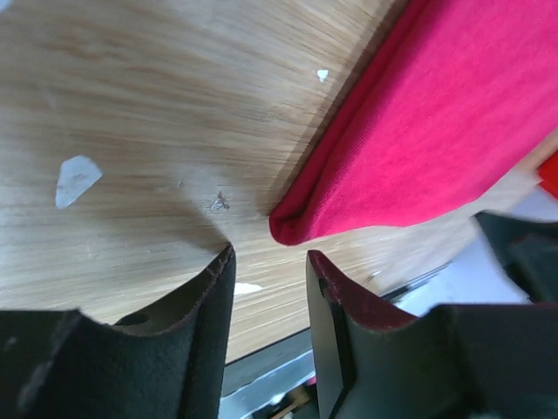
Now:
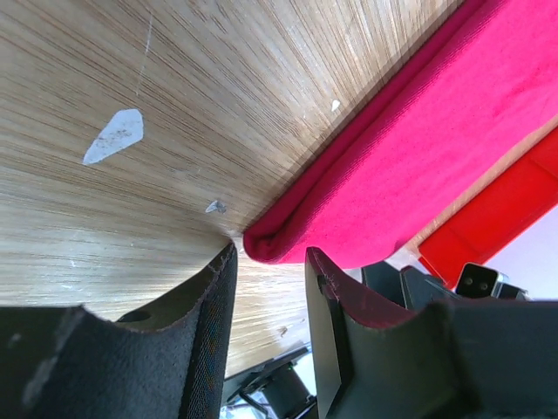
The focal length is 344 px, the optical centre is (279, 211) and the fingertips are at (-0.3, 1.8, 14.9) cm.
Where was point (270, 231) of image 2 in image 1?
[291, 212]
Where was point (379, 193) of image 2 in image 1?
[428, 145]
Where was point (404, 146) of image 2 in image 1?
[445, 89]
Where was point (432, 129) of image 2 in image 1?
[485, 58]
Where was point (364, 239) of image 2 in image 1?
[422, 195]
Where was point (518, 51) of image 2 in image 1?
out of view
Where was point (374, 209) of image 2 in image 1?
[426, 163]
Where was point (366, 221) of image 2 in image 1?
[419, 176]
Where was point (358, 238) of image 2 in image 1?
[413, 196]
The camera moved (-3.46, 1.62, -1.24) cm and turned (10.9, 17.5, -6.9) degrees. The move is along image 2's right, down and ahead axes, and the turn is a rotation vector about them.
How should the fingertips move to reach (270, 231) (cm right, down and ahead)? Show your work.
Same point in image 1: (291, 212)
Lens distortion: small
Without the rotation = (291, 212) rotated by (-10.9, -17.5, 6.9) degrees = (178, 275)
Parallax in x = 178 - 270 = -92 px
Pixels from centre = 178 - 279 = -101 px
Depth = (focal length * move right - pixels from centre * move ahead) / parallax = (344 * (-3.46) - (-101) * (-1.24)) / (-92) = (-1190.24 - 125.24) / (-92) = -1315.48 / (-92) = 14.3 cm
Right of the camera = (x - centre x) * depth / focal length = (270 - 279) * 14.3 / 344 = -0.4 cm
Down from the camera = (y - centre y) * depth / focal length = (231 - 211) * 14.3 / 344 = 0.8 cm
Offset = (right, down, depth) - fingertips = (-0.4, 0.8, 14.3) - (-0.3, 1.8, 14.9) = (-0.1, -1.0, -0.6) cm
Between the fingers? maybe
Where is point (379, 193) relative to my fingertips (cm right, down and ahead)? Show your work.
Same point in image 1: (428, 145)
Lens distortion: small
Without the rotation = (428, 145) rotated by (-10.9, -17.5, 6.9) degrees = (316, 225)
Parallax in x = 316 - 379 = -63 px
Pixels from centre = 316 - 279 = 37 px
Depth = (focal length * move right - pixels from centre * move ahead) / parallax = (344 * (-3.46) - 37 * (-1.24)) / (-63) = (-1190.24 - (-45.88)) / (-63) = -1144.36 / (-63) = 18.2 cm
Right of the camera = (x - centre x) * depth / focal length = (379 - 279) * 18.2 / 344 = 5.3 cm
Down from the camera = (y - centre y) * depth / focal length = (193 - 211) * 18.2 / 344 = -1.0 cm
Offset = (right, down, depth) - fingertips = (5.3, -1.0, 18.2) - (-0.3, 1.8, 14.9) = (5.6, -2.8, 3.3) cm
Between the fingers? no
